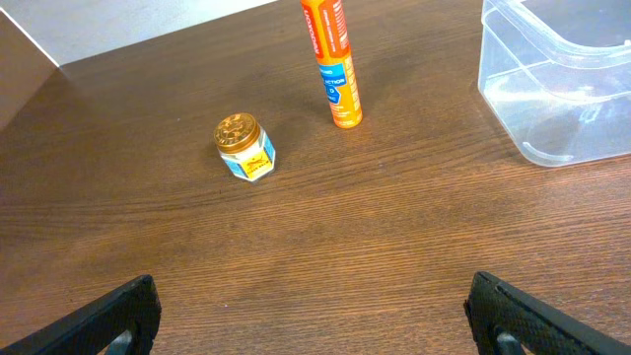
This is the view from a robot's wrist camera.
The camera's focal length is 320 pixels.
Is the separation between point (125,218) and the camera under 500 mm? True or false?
true
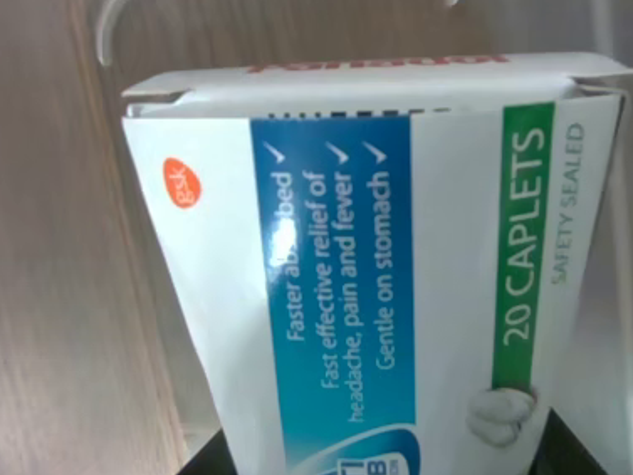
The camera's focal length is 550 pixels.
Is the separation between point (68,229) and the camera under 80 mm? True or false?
false
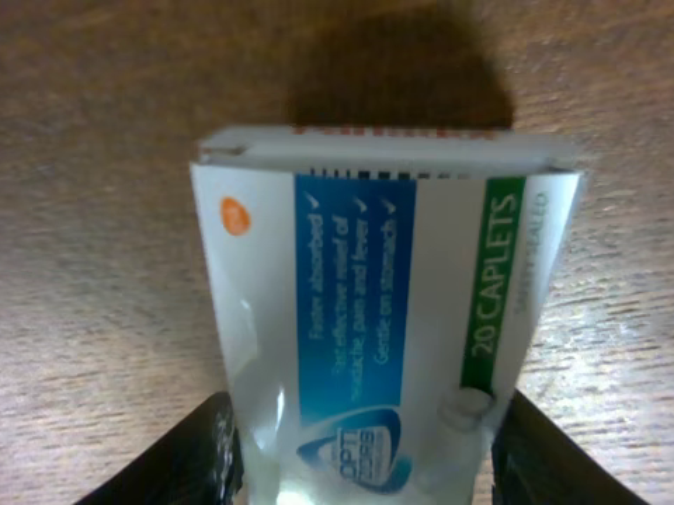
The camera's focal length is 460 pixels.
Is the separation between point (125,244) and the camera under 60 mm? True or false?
false
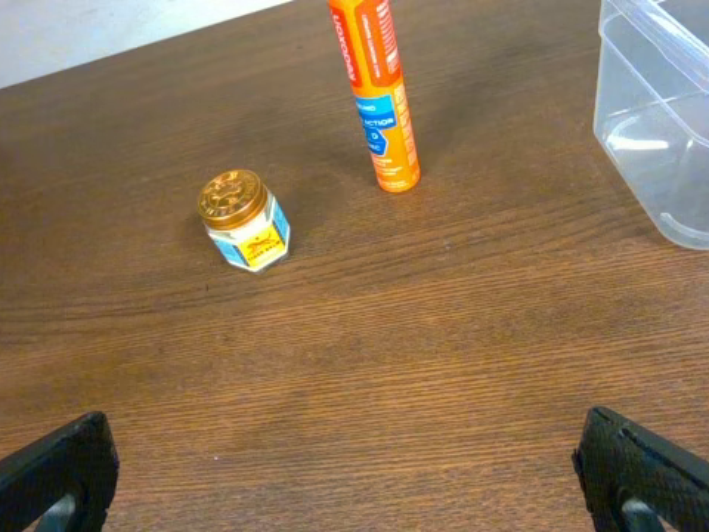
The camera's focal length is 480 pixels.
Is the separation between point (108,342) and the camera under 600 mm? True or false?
true
